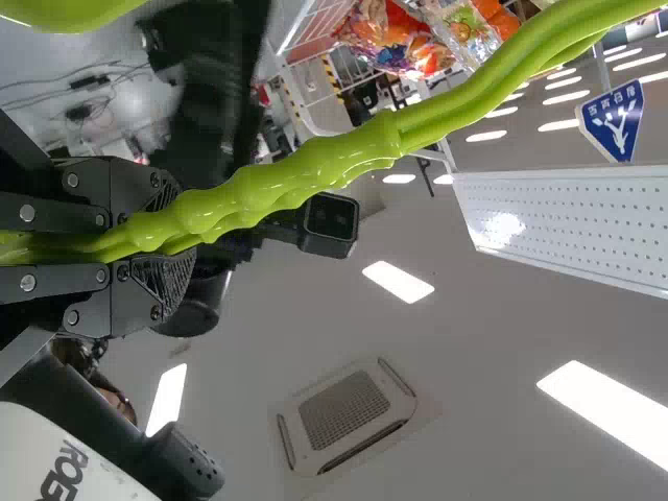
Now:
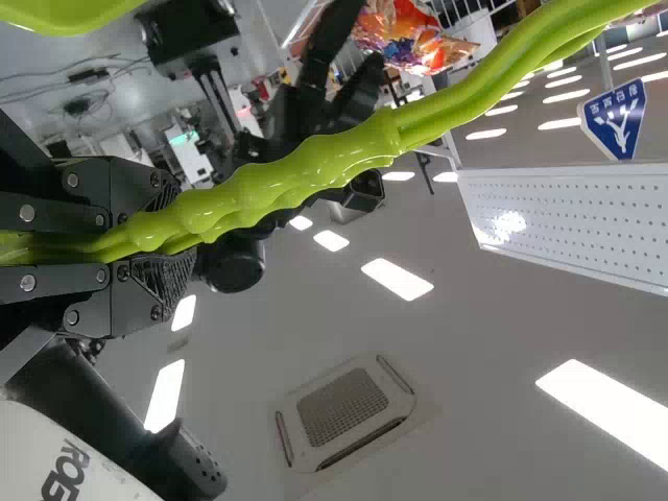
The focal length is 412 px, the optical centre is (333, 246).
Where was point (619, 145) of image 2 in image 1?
[618, 146]
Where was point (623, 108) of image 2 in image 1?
[621, 109]
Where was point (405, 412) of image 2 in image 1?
[406, 415]
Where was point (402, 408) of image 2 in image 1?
[403, 411]
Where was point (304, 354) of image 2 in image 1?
[305, 357]
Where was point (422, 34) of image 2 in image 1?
[414, 41]
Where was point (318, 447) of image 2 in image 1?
[320, 450]
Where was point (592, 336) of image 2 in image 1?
[593, 337]
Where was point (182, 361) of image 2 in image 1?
[184, 365]
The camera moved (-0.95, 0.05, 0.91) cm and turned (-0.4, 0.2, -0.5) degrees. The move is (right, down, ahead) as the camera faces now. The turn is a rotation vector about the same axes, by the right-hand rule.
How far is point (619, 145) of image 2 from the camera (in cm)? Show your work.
Match in image 1: (618, 146)
Lens distortion: small
Corrected for the turn = (618, 146) rotated by (0.4, -0.2, 0.5) degrees = (617, 146)
Shift in x = 617 - 619 = -2 px, too small to triangulate
Depth: about 240.4 cm
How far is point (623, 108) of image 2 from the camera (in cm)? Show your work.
Match in image 1: (621, 109)
Lens distortion: small
Corrected for the turn = (621, 109) rotated by (0.4, -0.2, 0.5) degrees = (621, 109)
Shift in x = 621 - 623 = -2 px, too small to triangulate
Depth: about 238.4 cm
